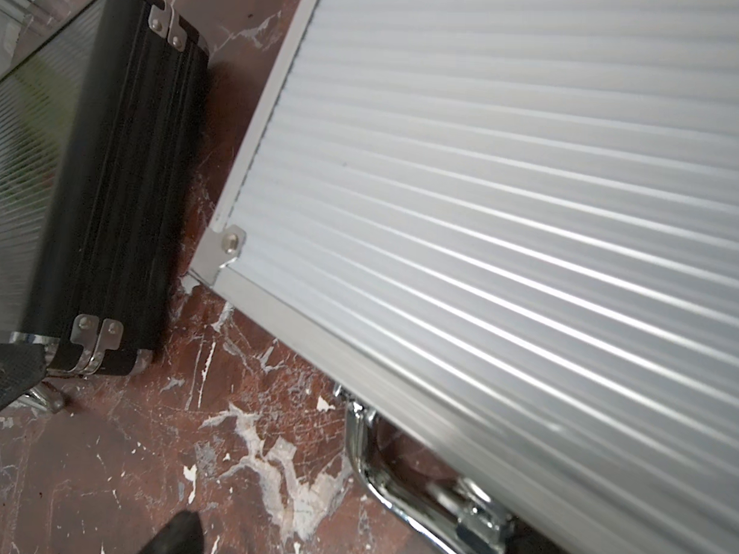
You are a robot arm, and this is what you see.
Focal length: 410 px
Operator: Estimate how far the black case at <54, 226> sits to the left or right of the gripper tips.
[A] right 0.150 m
[B] left 0.150 m
Robot: [B] left 0.150 m
Operator: In the direction the gripper is pointing, how far off is the black case at <54, 226>?
[A] 0.424 m
[B] 0.129 m
[C] 0.769 m
[D] 0.234 m
Robot: [B] 0.129 m
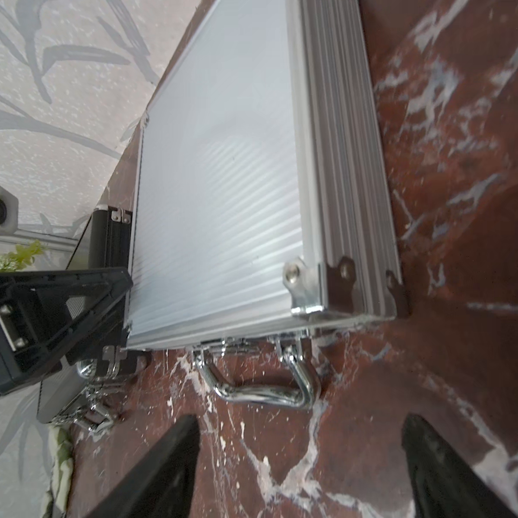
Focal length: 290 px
Operator: In the direction the gripper is pointing, how far off is the chrome handle at <300, 398>?
[A] 0.411 m
[B] 0.212 m
[C] 0.109 m
[D] 0.056 m
Robot: [D] 0.056 m
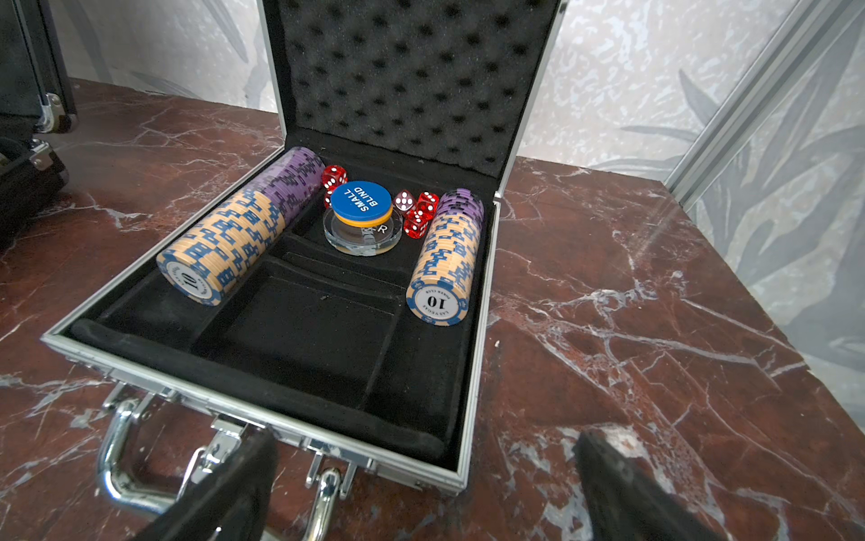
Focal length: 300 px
Operator: In the direction the gripper is pointing, how far off is the blue disc at <361, 201>?
[A] 0.181 m
[B] 0.106 m
[C] 0.309 m
Robot: [A] 0.181 m
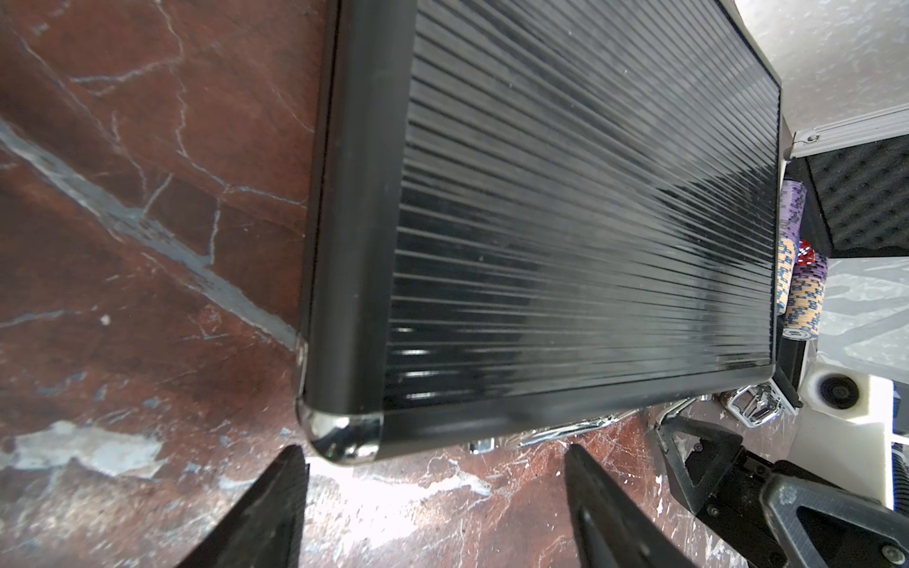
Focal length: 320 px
Operator: In the direction the gripper is pointing, how far off is the black case at <541, 233>?
[A] 0.038 m
[B] 0.021 m
Robot: [A] 0.038 m
